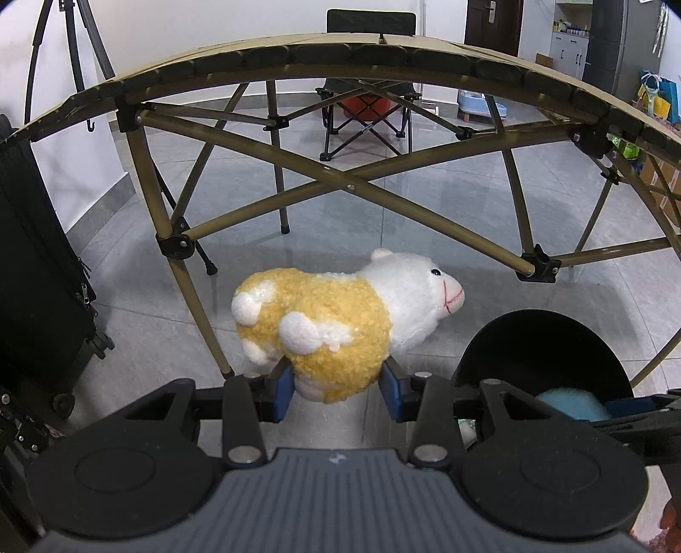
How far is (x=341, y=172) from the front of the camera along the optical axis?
23.8 cm

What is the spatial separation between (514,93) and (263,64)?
0.162m

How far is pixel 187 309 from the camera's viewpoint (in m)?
0.640

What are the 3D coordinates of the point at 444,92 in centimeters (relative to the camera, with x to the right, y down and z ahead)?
(60.4, -110.9, 151.3)

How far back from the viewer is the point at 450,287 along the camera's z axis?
17.2 cm

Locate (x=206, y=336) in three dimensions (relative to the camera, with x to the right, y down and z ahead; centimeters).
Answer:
(-19.7, 7.6, 43.7)

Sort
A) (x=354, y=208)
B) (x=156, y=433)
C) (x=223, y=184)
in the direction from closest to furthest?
1. (x=156, y=433)
2. (x=354, y=208)
3. (x=223, y=184)

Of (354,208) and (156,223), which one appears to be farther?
(354,208)

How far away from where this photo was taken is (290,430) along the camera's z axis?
471 mm

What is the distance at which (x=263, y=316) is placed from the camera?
136 mm

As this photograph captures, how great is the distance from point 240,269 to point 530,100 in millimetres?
674

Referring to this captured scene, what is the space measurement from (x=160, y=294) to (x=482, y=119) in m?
1.892

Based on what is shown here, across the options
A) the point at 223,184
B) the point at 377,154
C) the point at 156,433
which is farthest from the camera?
the point at 377,154

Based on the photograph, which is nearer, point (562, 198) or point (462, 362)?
point (462, 362)

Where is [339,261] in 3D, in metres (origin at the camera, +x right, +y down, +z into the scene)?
(-0.001, -0.055, 0.742)

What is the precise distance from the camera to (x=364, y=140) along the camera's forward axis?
1.278 meters

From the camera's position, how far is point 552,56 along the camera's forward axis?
249.2 centimetres

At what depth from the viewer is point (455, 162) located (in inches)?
45.30

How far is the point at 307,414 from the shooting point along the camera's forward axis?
48.9cm

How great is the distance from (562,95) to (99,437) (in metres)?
0.233

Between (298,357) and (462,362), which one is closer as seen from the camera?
(298,357)

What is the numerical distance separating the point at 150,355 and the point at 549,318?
677 millimetres

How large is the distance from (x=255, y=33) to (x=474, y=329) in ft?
6.075
